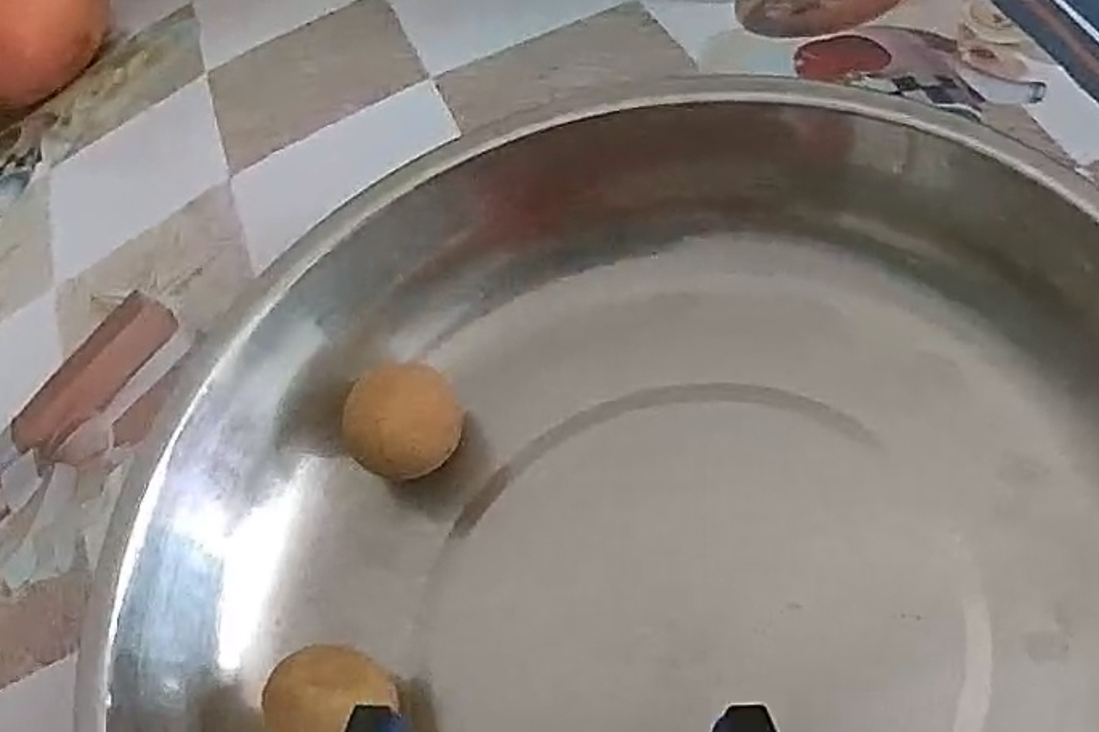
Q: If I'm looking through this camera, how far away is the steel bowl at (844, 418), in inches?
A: 7.8 in
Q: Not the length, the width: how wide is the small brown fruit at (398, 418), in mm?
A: 26 mm
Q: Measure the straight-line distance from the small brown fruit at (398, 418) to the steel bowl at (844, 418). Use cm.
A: 9.2 cm
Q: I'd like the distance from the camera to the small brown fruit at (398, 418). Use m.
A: 0.200 m
